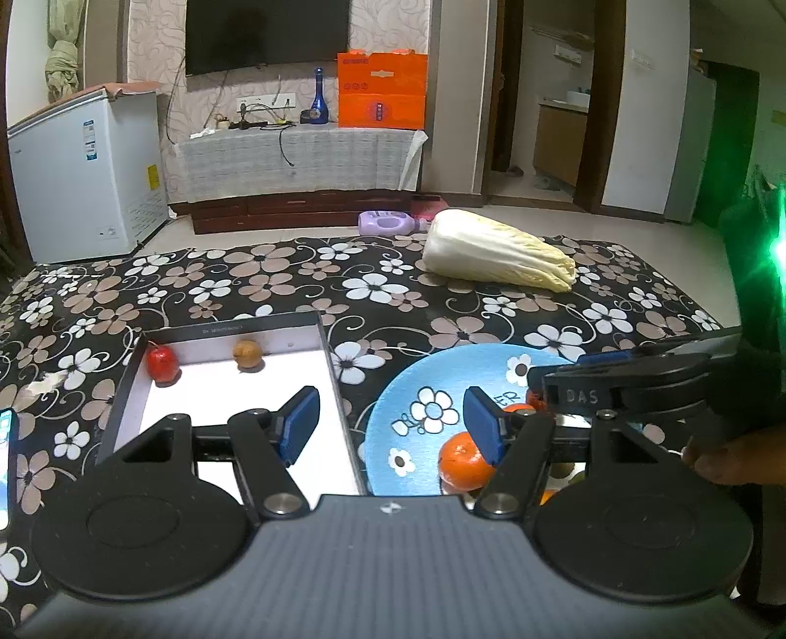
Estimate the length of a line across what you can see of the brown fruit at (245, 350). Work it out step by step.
Real span: about 2.7 cm
Edge pixels: (240, 340), (254, 368)
Span in pixels = sqrt((254 - 240)^2 + (368 - 340)^2) = 31 px
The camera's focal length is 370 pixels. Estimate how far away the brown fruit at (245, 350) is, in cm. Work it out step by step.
Distance = focal length * real span / span in pixels = 370 * 2.7 / 31 = 32.2 cm
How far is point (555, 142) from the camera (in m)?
2.87
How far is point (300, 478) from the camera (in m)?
0.23
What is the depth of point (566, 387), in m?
0.16
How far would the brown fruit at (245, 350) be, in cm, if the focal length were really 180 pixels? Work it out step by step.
Distance = focal length * real span / span in pixels = 180 * 2.7 / 31 = 15.7 cm
